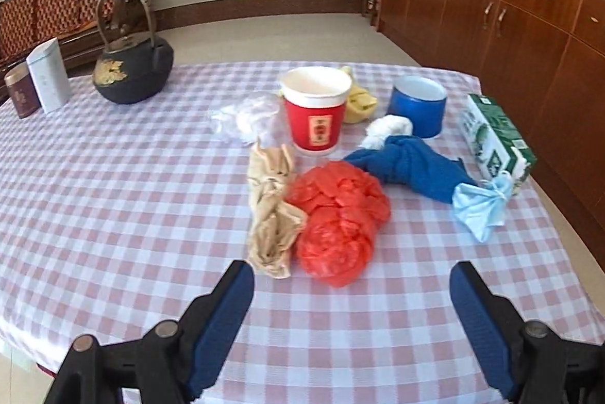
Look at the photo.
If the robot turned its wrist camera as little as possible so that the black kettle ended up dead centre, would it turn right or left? left
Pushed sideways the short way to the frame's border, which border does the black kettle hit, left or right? left
